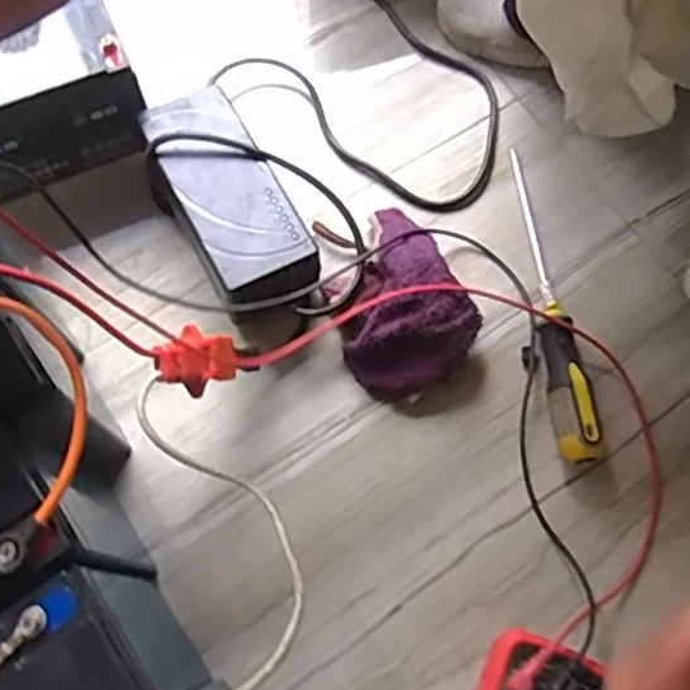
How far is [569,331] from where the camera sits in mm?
554

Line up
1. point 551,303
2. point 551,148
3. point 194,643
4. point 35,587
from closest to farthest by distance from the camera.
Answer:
1. point 35,587
2. point 194,643
3. point 551,303
4. point 551,148

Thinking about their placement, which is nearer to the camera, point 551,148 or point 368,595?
point 368,595

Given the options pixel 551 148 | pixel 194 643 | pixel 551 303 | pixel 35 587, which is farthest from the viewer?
pixel 551 148

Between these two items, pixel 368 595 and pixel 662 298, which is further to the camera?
pixel 662 298

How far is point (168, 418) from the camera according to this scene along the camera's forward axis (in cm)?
55.4

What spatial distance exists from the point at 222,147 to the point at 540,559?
36.3cm

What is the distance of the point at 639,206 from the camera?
61.1cm

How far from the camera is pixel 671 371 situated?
0.565 metres

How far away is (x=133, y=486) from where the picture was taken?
0.535 m

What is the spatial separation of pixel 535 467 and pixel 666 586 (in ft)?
0.371

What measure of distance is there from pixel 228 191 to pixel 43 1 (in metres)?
0.225

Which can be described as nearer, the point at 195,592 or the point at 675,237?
the point at 195,592

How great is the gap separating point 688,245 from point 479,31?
0.793 ft

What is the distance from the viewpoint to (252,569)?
51.8 centimetres

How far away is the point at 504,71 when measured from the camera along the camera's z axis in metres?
0.652

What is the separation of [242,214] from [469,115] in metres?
0.224

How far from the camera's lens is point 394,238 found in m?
0.567

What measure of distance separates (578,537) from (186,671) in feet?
0.891

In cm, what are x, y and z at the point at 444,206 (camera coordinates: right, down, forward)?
(8.0, -10.9, 60.8)

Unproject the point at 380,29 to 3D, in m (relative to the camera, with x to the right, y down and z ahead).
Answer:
(0.032, -0.274, 0.670)

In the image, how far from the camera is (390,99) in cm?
64.7

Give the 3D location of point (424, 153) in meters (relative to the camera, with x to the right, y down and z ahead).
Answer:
(0.066, -0.156, 0.628)
